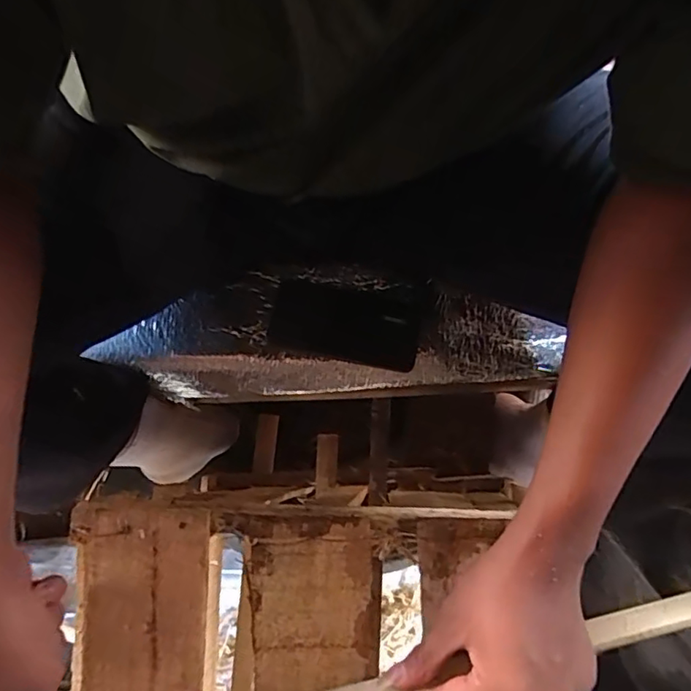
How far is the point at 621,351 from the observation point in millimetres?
330

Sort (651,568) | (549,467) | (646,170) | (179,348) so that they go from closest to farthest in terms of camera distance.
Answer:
(646,170)
(549,467)
(179,348)
(651,568)

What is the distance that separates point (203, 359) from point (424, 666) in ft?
1.170

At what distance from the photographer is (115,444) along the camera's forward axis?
542mm

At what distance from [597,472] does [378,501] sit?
0.360 m

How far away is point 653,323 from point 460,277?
0.309 m

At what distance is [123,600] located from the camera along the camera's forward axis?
1.292 ft

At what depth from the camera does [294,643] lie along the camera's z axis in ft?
1.273

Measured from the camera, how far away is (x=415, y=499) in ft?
1.941

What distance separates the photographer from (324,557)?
38.9cm

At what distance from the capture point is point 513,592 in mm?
327

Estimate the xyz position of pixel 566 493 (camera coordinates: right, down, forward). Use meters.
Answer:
(0.133, 0.089, 0.334)

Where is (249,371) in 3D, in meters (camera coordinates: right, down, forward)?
(-0.101, 0.027, 0.586)

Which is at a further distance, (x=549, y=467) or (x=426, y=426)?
(x=426, y=426)

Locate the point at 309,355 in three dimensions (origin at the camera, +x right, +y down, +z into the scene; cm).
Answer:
(-3.9, 1.1, 59.4)

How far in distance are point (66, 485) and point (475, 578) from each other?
1.187 ft

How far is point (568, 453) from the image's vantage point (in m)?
0.341

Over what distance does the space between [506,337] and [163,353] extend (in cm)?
37.0

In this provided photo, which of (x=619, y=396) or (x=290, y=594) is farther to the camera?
(x=290, y=594)

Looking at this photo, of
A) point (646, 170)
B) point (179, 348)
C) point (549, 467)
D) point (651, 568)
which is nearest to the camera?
point (646, 170)

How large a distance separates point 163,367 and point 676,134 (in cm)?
48.3

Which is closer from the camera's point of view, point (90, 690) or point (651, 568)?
point (90, 690)

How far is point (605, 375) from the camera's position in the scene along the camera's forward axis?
0.335m
